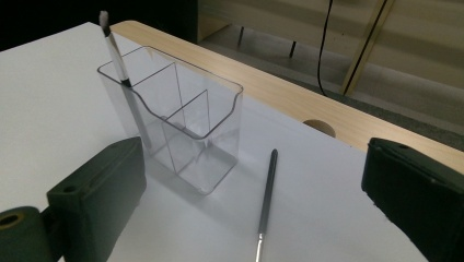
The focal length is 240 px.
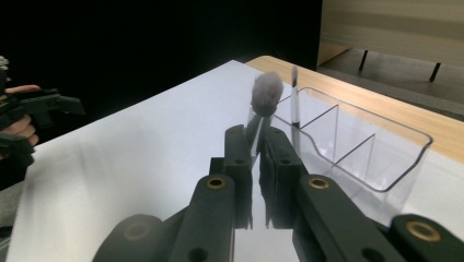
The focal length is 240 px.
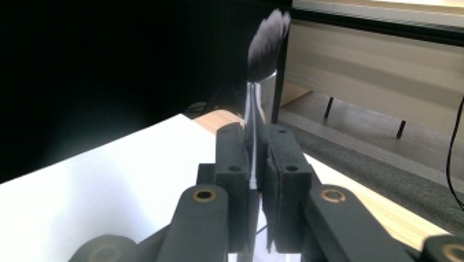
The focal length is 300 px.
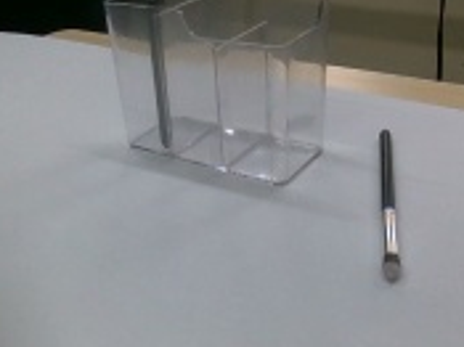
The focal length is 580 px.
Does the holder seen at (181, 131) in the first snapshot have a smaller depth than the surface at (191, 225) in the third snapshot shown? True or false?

False

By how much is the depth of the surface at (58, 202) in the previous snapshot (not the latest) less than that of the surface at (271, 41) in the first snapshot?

150.6 cm

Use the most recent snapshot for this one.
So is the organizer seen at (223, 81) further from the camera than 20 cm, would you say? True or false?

True

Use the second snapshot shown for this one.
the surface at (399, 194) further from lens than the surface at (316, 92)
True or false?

False

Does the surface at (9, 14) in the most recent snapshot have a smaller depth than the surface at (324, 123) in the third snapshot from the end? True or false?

False

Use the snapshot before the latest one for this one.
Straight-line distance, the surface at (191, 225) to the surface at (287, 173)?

Roughly 2.8 cm

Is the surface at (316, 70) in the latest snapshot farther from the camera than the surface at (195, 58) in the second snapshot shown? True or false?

False

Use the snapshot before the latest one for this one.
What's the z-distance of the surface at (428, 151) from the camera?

Roughly 152.9 cm

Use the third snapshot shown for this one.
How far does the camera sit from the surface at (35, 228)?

Roughly 36.5 cm

